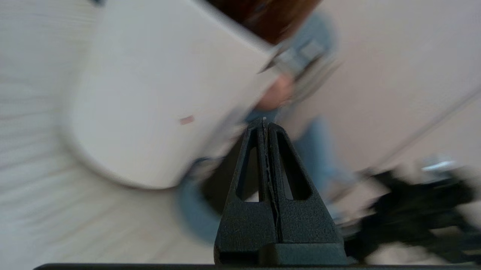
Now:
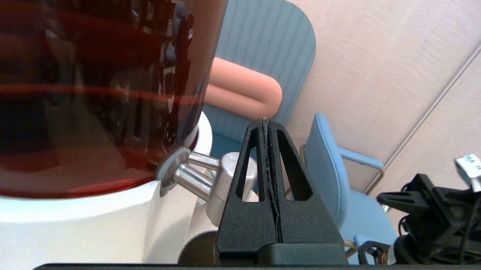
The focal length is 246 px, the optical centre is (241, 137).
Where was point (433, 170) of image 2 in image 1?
hidden
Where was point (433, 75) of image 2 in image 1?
[421, 119]
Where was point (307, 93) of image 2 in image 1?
[314, 99]
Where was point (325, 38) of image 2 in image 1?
[345, 56]
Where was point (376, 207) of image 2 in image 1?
hidden
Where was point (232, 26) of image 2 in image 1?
hidden
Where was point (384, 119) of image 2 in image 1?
[369, 144]
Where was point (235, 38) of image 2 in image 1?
hidden
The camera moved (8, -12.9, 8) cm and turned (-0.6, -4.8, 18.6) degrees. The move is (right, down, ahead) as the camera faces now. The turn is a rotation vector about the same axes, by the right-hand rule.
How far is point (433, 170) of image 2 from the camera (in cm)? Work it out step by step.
In image 1: hidden, so can't triangulate
Depth by eye ≈ 122.5 cm
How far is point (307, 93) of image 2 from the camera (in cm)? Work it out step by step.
In image 1: (314, 99)
Lens distortion: small
Without the rotation = (314, 99) rotated by (0.6, 4.8, -18.6) degrees = (320, 70)
Shift in y = 70 − 93 = -23 px
Pixels from centre = 70 − 137 = -67 px
Depth = (focal length × move down − pixels from centre × move ahead) ÷ shift = (246 × (-12.9) − (-67) × 8) ÷ (-23) = (-3173.4 − (-536)) ÷ (-23) = -2637.4 ÷ (-23) = 114.7 cm
